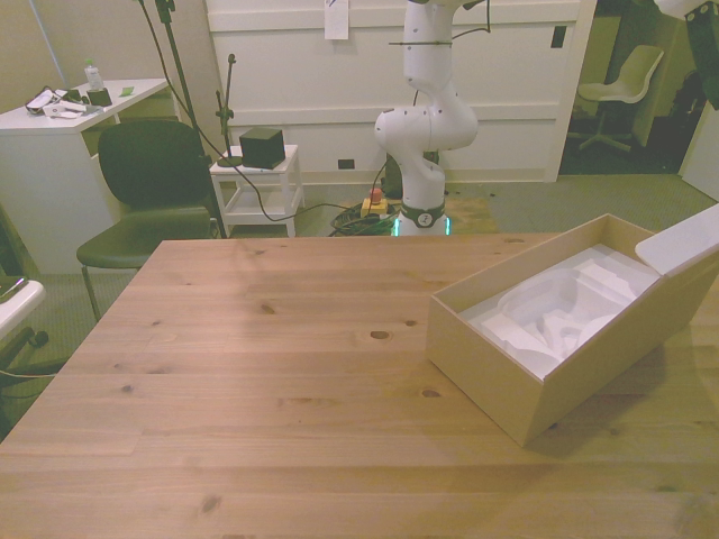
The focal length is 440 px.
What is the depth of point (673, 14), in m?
0.451
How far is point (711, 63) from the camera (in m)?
0.441
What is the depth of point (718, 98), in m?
0.441
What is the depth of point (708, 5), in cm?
43.4
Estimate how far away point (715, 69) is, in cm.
43.9
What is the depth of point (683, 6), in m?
0.439
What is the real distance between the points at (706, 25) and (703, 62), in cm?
3.4
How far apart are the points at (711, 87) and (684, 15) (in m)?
0.081
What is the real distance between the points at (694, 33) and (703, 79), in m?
0.048
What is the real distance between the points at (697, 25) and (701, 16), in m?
0.008
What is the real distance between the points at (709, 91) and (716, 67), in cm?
2.2
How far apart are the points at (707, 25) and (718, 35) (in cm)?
1.5
